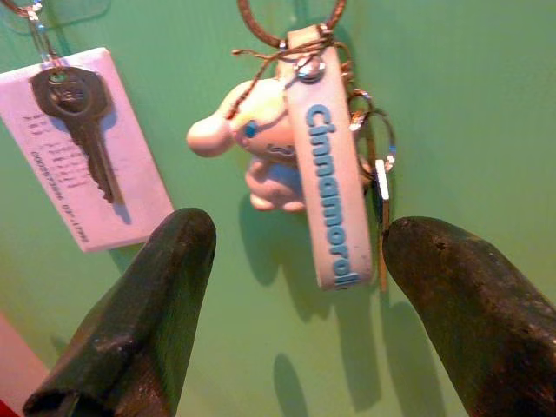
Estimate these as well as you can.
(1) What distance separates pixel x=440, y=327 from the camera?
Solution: About 7.9 cm
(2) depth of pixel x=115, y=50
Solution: About 11.3 cm
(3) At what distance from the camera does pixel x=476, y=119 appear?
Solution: About 11.2 cm
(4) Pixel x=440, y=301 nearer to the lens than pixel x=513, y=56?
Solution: Yes
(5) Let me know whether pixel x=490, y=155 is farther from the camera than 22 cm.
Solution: No
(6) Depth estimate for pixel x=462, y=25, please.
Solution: About 10.1 cm
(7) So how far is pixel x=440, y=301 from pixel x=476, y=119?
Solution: About 6.6 cm
